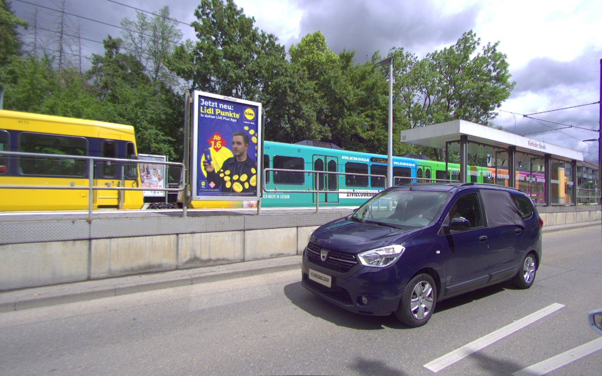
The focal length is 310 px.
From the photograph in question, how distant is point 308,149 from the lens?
13.5 meters

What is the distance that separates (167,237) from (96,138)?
6.06m

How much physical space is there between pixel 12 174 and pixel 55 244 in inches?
231

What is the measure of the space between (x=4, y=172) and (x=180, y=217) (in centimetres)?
643

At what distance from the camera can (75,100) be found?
14446mm

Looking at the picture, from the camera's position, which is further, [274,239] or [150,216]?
[274,239]

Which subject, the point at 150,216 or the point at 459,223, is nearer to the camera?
the point at 459,223

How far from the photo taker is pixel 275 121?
1875 centimetres

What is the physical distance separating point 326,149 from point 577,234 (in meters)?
9.98

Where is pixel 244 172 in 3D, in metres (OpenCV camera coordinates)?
(-1.13, -0.33, 5.97)

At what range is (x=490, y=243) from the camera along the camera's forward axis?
14.3 feet

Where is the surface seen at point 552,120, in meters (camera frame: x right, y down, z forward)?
(16.95, -4.58, 20.98)

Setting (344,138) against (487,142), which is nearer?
(487,142)

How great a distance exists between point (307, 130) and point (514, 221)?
1552cm

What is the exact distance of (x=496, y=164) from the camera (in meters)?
64.1

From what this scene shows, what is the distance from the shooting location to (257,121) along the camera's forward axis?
6.10 meters

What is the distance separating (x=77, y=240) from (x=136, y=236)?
0.75 metres

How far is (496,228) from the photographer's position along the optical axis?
4.41 meters

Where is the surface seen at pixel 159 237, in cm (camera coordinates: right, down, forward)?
(-235, 74, 505)

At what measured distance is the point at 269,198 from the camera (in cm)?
1235

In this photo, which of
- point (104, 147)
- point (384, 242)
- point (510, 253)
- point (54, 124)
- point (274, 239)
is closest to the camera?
point (384, 242)

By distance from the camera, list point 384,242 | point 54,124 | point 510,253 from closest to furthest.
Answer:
1. point 384,242
2. point 510,253
3. point 54,124

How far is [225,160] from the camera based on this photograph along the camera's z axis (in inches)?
226
